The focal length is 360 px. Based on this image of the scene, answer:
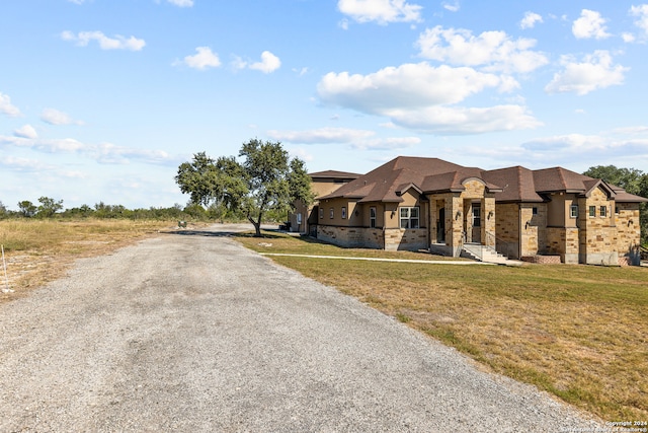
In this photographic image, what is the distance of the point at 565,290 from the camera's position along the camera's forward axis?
1312 cm

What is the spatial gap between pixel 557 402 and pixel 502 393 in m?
0.72

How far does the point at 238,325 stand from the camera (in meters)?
8.28

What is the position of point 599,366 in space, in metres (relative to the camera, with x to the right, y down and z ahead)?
(4.93, 2.68, 6.36)

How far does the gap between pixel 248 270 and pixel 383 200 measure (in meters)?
14.3

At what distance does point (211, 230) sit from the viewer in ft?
153

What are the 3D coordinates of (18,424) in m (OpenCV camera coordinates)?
(-3.84, 2.61, 4.48)

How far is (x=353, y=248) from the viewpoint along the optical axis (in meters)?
29.0

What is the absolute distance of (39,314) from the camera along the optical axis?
29.4 ft

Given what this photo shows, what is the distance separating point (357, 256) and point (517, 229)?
12.8 m

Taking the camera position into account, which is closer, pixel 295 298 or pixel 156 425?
pixel 156 425

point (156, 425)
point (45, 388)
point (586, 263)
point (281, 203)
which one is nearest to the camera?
point (156, 425)

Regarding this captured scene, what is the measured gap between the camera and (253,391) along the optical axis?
5281 millimetres

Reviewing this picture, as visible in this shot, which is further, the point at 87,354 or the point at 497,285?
the point at 497,285

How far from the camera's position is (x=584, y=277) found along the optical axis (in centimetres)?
1948

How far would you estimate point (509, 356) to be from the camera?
6.74m

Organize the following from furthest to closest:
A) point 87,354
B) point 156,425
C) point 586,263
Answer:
point 586,263 > point 87,354 > point 156,425

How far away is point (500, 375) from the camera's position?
6004 mm

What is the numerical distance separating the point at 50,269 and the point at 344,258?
14866 mm

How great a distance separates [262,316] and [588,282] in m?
16.4

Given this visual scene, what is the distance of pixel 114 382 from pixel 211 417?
202cm

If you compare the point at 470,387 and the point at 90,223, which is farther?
the point at 90,223

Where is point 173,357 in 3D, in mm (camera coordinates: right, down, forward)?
(-2735, 2560, 6484)
